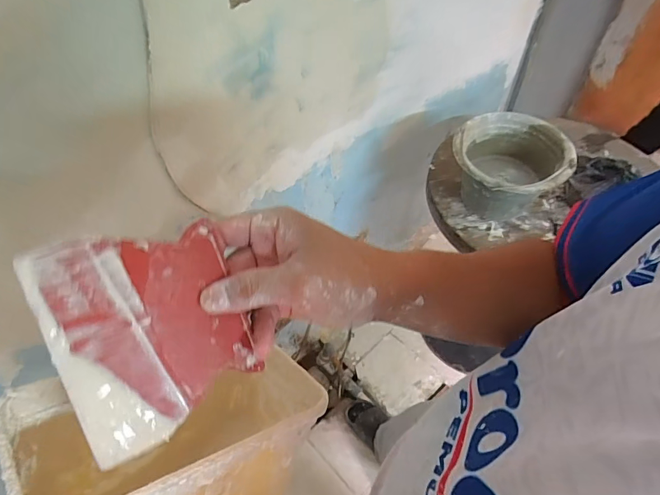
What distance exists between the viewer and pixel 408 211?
171.3 cm

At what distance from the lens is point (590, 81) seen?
2.265 metres

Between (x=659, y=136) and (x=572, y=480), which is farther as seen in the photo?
(x=659, y=136)

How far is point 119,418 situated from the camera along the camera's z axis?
0.764 ft

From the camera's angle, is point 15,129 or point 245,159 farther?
point 245,159

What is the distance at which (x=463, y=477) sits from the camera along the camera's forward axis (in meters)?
0.300

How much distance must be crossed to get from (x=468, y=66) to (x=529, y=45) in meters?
0.367

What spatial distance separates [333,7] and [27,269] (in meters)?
0.804

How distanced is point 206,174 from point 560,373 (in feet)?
2.566

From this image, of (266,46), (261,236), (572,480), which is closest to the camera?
(572,480)

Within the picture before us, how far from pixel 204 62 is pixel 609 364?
72.0 cm

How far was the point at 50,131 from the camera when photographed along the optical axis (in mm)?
623

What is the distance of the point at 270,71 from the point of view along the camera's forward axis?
80.8 centimetres

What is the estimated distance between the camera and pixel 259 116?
86.4 cm

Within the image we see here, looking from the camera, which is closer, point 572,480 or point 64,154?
point 572,480

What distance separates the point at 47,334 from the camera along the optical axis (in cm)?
21.9

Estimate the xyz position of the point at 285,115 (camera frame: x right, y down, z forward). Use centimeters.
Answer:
(-9.6, -28.4, 89.5)

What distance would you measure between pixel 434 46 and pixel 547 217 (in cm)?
57.2

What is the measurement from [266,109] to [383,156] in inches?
21.42

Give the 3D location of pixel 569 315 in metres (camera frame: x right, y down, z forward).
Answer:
(0.153, 0.043, 0.275)

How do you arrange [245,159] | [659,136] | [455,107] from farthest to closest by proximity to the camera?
1. [659,136]
2. [455,107]
3. [245,159]

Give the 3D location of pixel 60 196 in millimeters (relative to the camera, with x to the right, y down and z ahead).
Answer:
(-454, -87, 689)

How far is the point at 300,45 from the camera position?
83.3 centimetres
